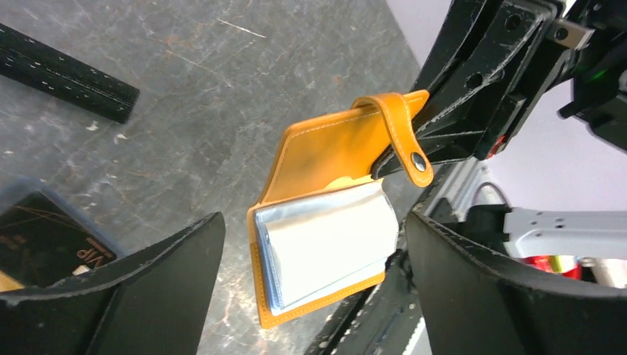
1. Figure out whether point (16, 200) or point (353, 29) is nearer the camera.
point (16, 200)
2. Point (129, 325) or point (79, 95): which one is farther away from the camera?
point (79, 95)
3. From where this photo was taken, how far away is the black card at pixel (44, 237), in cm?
around 25.8 centimeters
